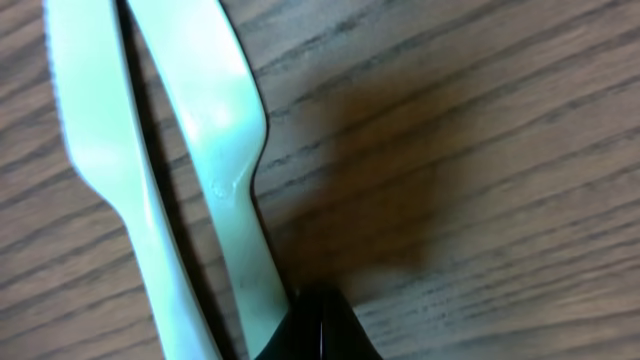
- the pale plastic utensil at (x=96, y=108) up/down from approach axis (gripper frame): Up by 53 mm
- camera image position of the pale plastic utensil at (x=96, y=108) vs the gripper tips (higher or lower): Higher
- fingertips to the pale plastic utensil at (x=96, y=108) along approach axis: 10 mm
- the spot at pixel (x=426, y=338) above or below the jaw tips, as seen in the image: Below
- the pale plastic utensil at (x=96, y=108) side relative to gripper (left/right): Left
